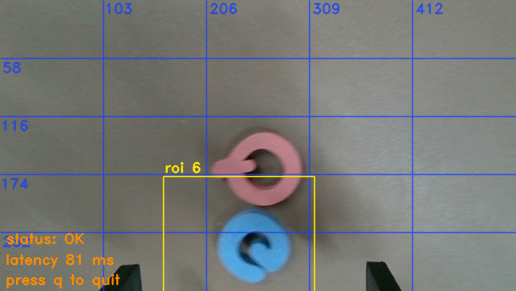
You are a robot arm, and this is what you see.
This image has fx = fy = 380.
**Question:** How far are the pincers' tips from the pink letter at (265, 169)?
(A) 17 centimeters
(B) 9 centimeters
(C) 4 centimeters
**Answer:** C

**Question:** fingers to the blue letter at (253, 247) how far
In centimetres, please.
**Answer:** 1 centimeter.

